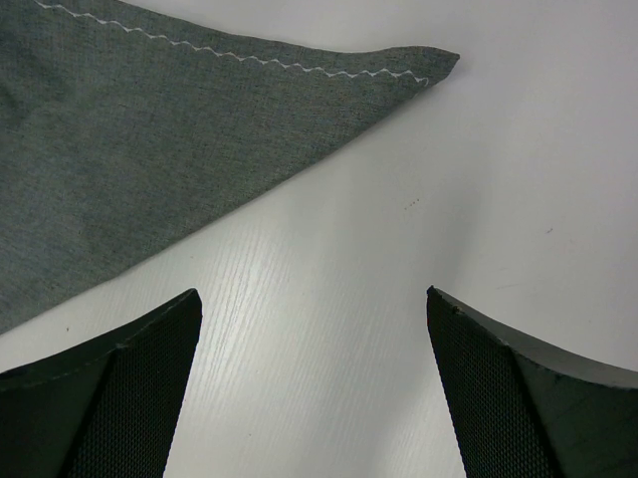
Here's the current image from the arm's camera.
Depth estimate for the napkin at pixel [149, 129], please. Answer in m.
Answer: It's 0.368 m away.
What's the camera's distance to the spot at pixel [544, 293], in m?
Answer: The camera is 0.300 m from the spot at pixel [544, 293].
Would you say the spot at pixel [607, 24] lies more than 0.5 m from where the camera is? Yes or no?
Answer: No
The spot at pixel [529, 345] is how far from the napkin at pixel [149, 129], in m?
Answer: 0.371 m or so.
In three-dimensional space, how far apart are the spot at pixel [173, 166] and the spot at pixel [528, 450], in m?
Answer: About 0.352 m, straight-line.
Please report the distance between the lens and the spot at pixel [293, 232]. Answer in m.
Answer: The depth is 0.338 m.
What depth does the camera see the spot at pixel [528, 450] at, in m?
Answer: 0.078 m from the camera.
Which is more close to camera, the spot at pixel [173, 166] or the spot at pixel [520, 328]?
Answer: That would be the spot at pixel [520, 328].
